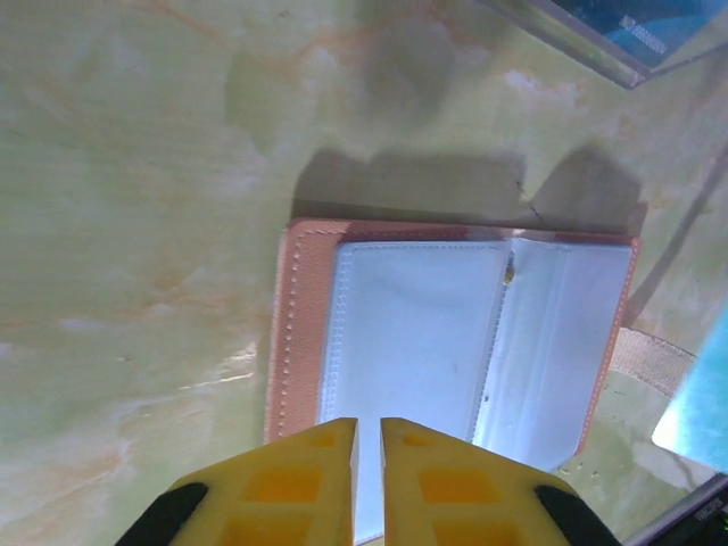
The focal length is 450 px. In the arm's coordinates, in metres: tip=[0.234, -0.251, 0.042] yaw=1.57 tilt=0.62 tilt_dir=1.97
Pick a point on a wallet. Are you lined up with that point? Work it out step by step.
Wallet: at (473, 332)
Spot straight below the gripper: (320, 368)
Error right in the picture ≈ 0.050 m
Error up in the picture ≈ -0.001 m
Picture right, in the arm's axes = (cos(yaw), sin(yaw)) = (cos(1.57), sin(1.57)) = (0.001, 1.000)
Picture up, in the arm's axes = (-sin(yaw), cos(yaw)) = (-1.000, 0.001)
Move = error right · picture right + error up · picture up = 0.050 · (0.001, 1.000) + (-0.001) · (-1.000, 0.001) = (0.001, 0.050) m
Target = tip + move = (0.234, -0.251) + (0.001, 0.050) = (0.235, -0.201) m
Length of the move = √(0.001² + 0.050²) = 0.050 m
Lined up (within 0.02 m)? 0.050 ≥ 0.02, so no
